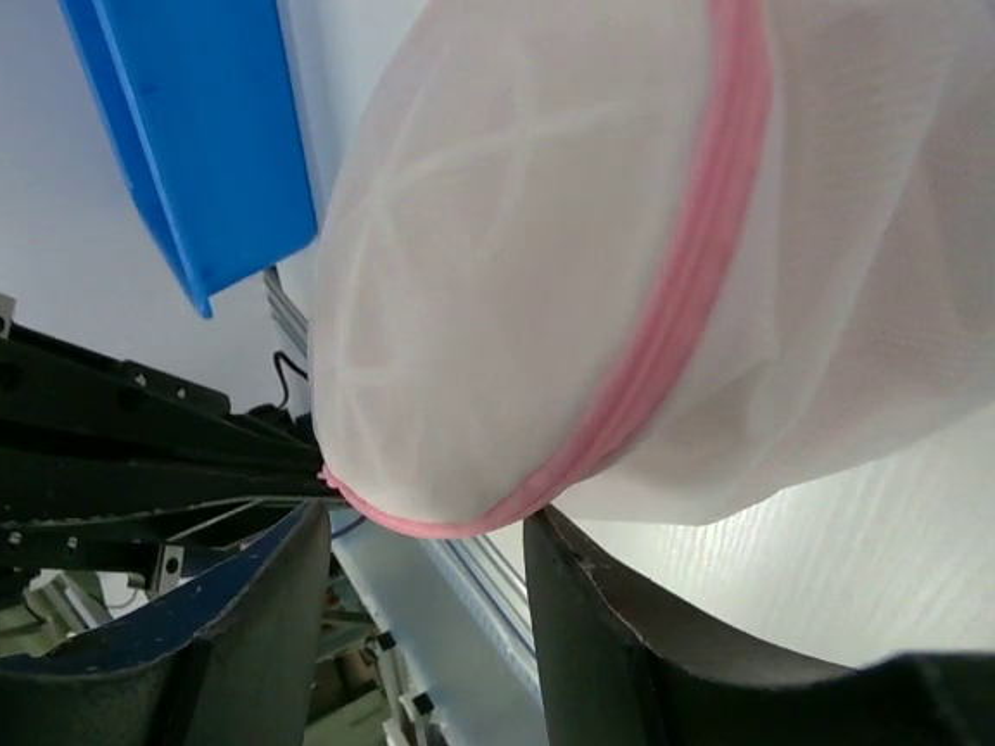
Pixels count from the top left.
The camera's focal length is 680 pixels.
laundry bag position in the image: (529,259)
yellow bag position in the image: Not in the image
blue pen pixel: No blue pen in this image
